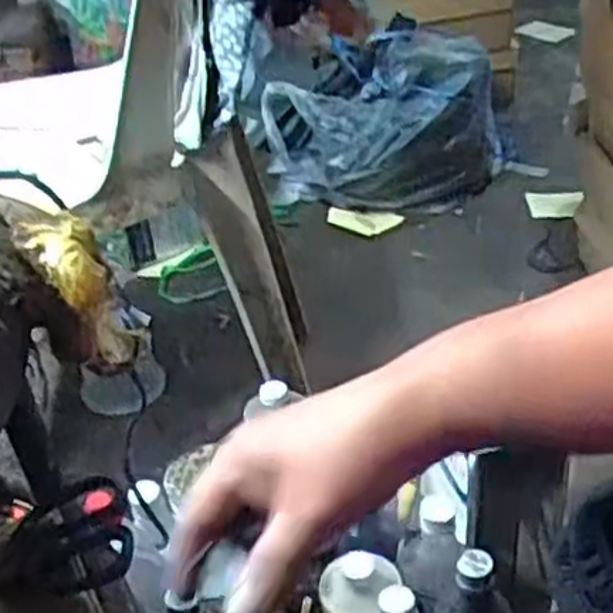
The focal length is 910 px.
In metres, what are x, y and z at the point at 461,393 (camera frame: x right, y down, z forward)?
(0.060, 0.034, 0.351)

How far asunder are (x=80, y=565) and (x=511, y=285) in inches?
38.85

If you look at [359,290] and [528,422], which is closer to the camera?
[528,422]

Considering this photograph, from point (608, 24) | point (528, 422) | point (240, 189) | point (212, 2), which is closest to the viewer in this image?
point (528, 422)

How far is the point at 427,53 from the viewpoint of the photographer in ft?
5.255

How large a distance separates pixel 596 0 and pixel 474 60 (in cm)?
37.7

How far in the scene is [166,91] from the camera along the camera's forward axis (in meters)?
0.872

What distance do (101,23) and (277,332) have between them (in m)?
0.824

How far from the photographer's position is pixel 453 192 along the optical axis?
165.9 cm

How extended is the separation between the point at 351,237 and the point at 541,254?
12.47 inches

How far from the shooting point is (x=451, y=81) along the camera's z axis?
5.216 ft

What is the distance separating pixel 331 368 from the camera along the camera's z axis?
4.851ft

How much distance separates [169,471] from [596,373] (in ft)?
2.384

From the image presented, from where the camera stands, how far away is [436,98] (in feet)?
5.170

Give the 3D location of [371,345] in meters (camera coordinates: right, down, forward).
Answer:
(0.104, 0.064, 1.466)

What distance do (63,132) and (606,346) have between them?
34.55 inches

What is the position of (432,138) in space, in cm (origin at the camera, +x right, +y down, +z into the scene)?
(21.2, -27.9, 156.5)

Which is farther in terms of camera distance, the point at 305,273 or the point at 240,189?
the point at 305,273

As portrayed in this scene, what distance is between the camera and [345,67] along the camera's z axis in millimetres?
1649

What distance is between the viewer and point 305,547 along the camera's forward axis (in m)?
0.357

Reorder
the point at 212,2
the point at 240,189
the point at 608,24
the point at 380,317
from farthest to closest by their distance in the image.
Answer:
the point at 380,317 > the point at 608,24 > the point at 240,189 > the point at 212,2

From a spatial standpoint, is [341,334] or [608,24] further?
[341,334]

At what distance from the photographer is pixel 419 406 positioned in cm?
35.6
